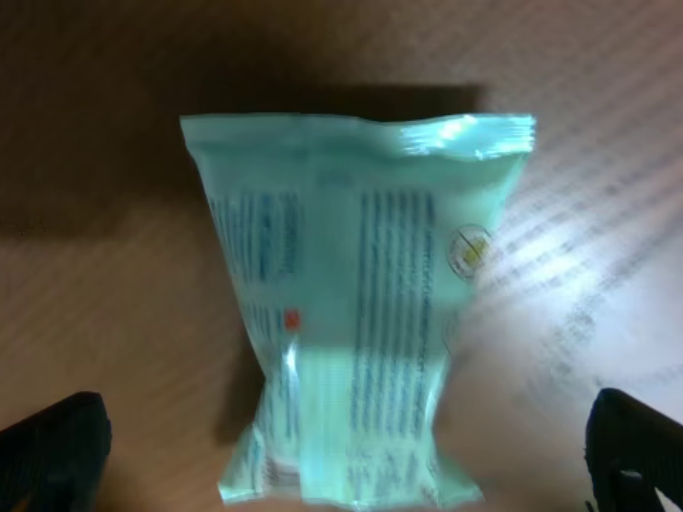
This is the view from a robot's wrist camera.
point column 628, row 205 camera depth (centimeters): 14.3
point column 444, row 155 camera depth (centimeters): 11.1
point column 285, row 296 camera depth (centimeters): 11.1
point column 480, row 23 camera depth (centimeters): 12.1
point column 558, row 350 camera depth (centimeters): 16.2
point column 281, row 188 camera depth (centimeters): 11.0
